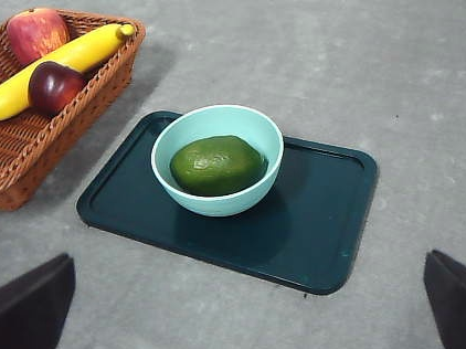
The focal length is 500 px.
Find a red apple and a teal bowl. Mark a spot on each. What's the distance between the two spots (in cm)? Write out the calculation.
Red apple: at (38, 31), depth ≈ 59.9 cm
Teal bowl: at (222, 119), depth ≈ 49.5 cm
Offset in the image plane ≈ 25.2 cm
Depth offset = 59.9 - 49.5 = 10.4 cm
Total distance = sqrt(offset in the image plane^2 + depth offset^2) = sqrt(25.2^2 + 10.4^2) = 27.3 cm
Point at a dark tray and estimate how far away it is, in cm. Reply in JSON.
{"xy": [296, 241], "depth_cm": 44.1}
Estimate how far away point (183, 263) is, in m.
0.440
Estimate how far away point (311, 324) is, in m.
0.390
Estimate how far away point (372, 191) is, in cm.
47.3
